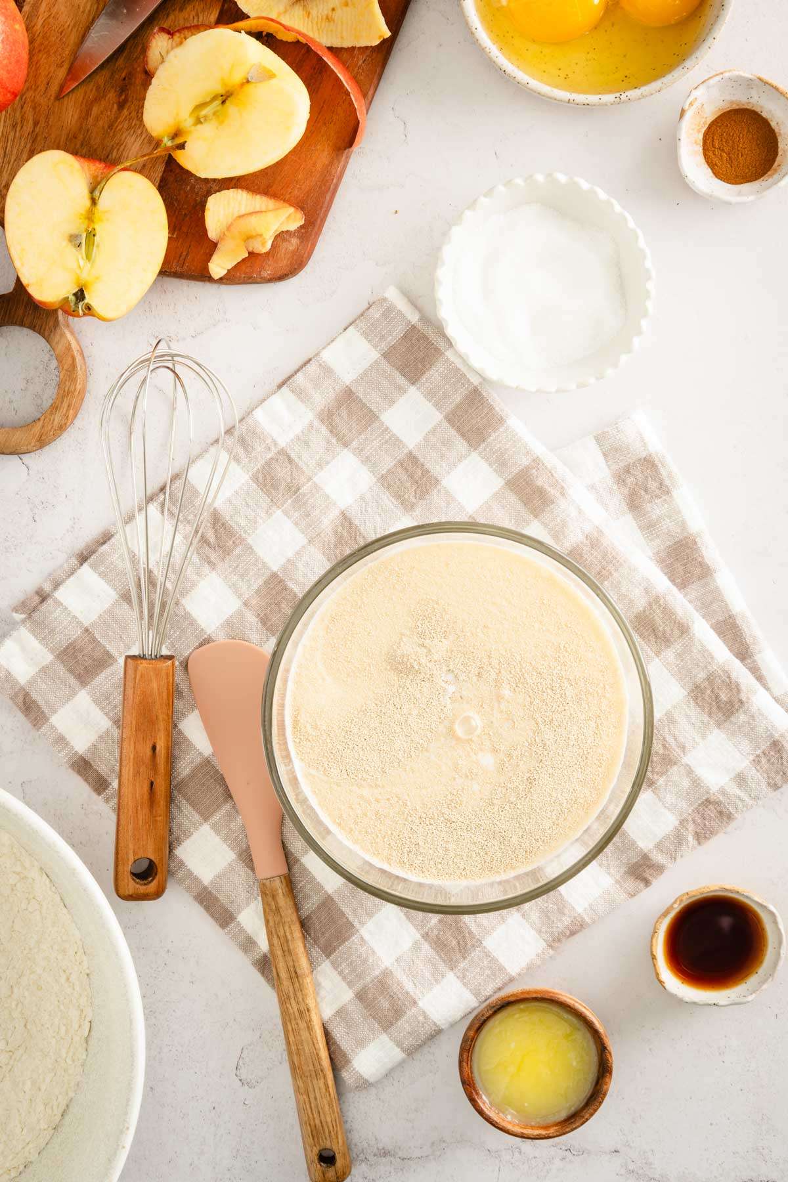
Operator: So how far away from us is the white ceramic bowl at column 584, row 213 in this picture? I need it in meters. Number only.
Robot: 0.595
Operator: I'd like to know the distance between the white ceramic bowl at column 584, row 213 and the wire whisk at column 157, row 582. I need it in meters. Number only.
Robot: 0.270
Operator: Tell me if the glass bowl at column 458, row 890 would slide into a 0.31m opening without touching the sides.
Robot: yep
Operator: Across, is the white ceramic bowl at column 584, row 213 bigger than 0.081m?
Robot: yep
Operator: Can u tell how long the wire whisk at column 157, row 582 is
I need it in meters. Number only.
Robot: 0.267
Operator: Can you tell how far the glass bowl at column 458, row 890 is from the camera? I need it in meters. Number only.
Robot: 0.540
